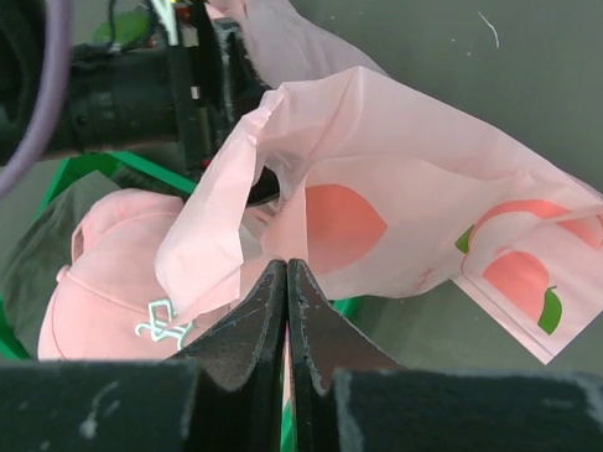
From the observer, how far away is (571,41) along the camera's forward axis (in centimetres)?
38.2

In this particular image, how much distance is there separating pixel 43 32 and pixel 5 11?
0.068 feet

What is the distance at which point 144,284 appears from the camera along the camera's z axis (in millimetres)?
362

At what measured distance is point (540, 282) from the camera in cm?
35.6

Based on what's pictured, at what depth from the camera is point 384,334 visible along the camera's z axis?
399 millimetres

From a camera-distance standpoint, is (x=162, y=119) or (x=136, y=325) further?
(x=136, y=325)

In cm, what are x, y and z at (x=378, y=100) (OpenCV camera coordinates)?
(3.5, -5.6, 21.7)

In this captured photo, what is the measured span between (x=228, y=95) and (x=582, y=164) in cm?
27.6

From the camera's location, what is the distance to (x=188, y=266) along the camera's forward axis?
0.182 meters

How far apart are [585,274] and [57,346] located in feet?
1.309

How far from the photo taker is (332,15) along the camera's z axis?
0.489 metres

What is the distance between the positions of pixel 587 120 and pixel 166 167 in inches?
16.01

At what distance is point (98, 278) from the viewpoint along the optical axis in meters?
0.363

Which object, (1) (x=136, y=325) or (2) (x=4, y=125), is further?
(1) (x=136, y=325)

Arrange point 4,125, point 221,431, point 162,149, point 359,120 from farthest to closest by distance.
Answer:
1. point 162,149
2. point 4,125
3. point 359,120
4. point 221,431

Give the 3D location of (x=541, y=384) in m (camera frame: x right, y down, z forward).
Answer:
(0.017, 0.011, 0.034)

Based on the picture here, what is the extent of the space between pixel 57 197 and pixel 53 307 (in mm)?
177

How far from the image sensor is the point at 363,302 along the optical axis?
412mm

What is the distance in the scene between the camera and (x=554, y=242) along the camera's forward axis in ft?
1.166

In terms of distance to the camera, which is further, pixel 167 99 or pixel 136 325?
pixel 136 325

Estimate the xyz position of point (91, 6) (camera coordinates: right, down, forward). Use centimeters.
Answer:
(-30.4, -31.6, 67.9)

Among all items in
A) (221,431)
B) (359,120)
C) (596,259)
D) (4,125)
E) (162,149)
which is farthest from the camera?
(162,149)

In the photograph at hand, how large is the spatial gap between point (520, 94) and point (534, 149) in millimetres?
49
